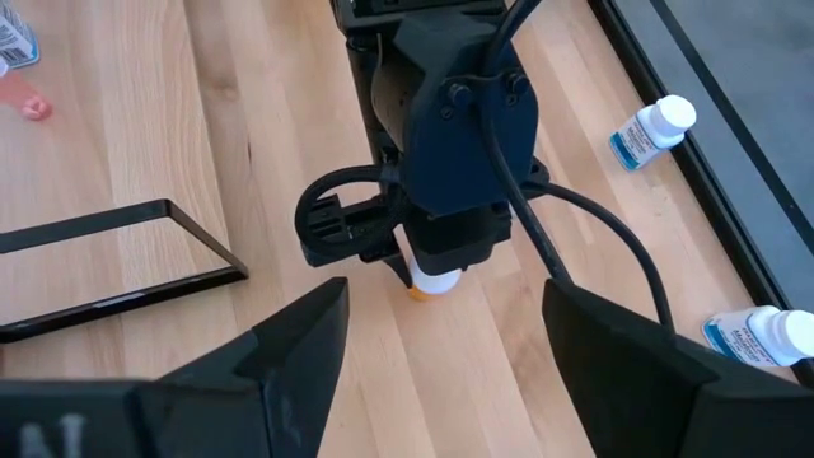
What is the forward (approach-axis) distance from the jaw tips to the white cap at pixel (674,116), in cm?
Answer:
Estimated 33.7 centimeters.
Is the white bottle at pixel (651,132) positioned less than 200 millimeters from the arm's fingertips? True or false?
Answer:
false
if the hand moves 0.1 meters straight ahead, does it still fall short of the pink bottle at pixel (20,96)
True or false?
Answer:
true
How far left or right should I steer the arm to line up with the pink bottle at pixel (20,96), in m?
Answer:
About 0.344 meters left, I think.
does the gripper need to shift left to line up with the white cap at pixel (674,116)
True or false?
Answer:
false
